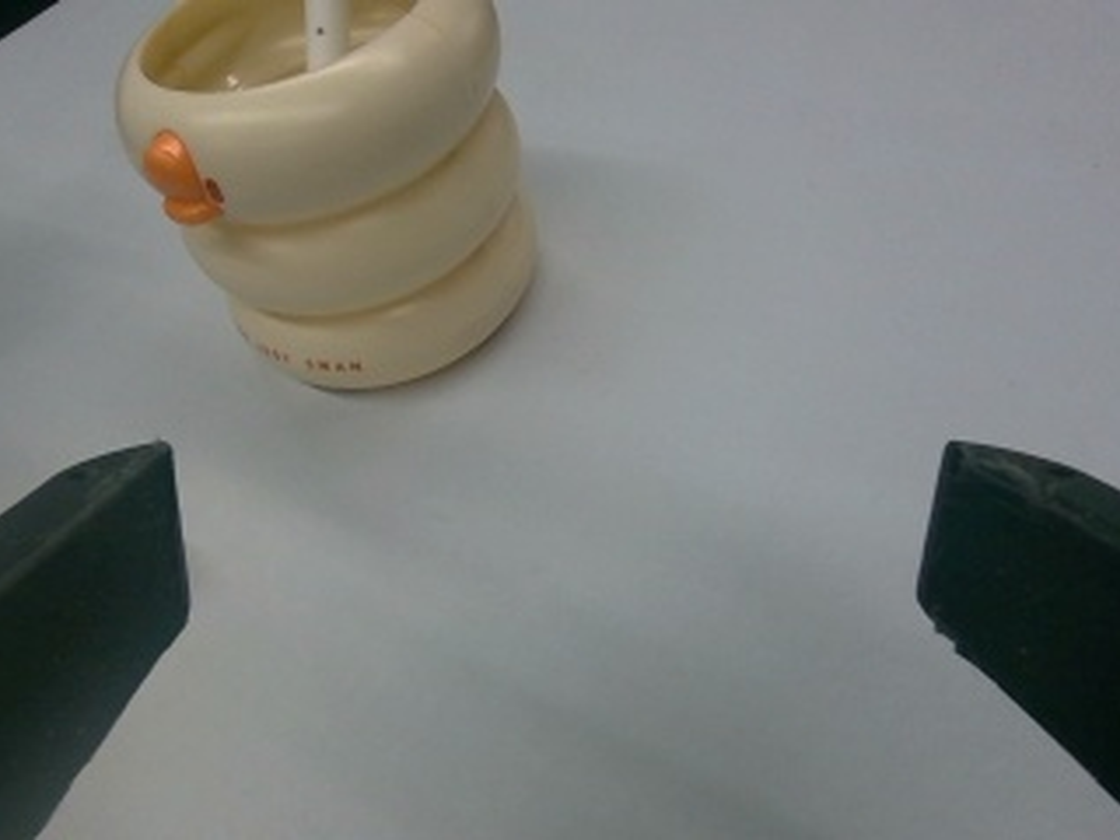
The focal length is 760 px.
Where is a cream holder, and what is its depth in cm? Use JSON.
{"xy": [334, 173], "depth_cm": 17.2}
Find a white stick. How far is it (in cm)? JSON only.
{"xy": [327, 36], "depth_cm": 20.6}
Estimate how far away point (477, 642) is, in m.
0.183
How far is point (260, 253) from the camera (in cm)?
19.1
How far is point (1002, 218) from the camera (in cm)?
22.8
